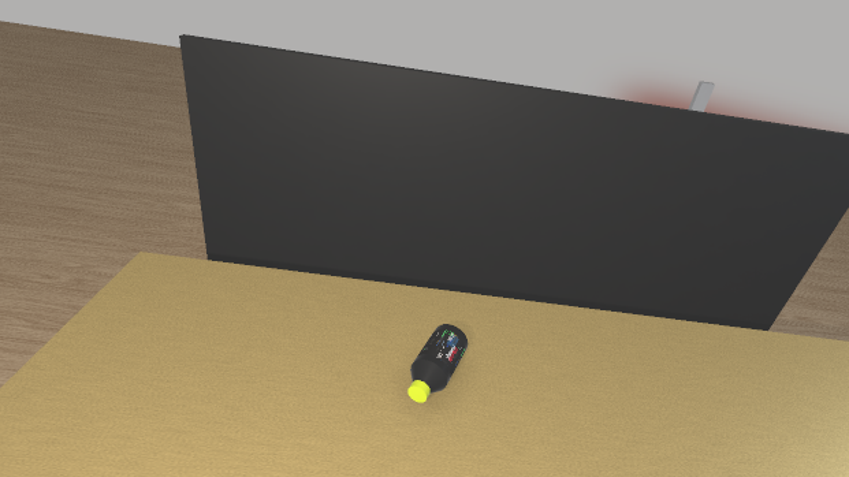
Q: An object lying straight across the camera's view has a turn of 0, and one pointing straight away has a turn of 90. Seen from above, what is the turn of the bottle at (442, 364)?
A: 65 degrees
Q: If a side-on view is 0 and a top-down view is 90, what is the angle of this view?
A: 32 degrees
